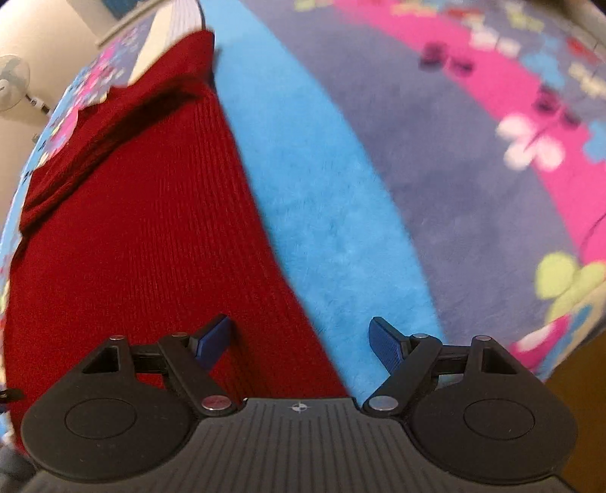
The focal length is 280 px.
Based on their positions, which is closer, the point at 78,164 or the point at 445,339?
the point at 445,339

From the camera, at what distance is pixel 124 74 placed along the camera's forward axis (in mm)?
503

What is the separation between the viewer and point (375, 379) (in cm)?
14.9

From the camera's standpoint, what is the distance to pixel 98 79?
0.624m

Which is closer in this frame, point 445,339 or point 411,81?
point 445,339

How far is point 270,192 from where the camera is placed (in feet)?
0.680

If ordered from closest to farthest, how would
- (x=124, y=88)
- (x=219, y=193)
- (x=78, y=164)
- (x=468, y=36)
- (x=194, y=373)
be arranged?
(x=194, y=373), (x=219, y=193), (x=468, y=36), (x=78, y=164), (x=124, y=88)

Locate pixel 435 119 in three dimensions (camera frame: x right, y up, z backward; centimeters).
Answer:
(11.0, 10.9, -19.3)

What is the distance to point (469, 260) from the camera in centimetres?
15.5

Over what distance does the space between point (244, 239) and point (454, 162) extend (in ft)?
0.523

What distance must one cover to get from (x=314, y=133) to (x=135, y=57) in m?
0.737

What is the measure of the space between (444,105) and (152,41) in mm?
820

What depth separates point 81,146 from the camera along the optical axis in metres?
0.298

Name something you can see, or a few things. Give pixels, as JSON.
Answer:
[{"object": "flowered blanket", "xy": [530, 113]}]

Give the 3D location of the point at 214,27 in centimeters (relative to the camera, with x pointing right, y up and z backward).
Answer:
(-17.8, 47.1, -43.1)

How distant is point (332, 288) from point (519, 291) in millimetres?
124

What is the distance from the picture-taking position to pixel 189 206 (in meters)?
0.207

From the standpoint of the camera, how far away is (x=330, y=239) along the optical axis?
0.599 ft
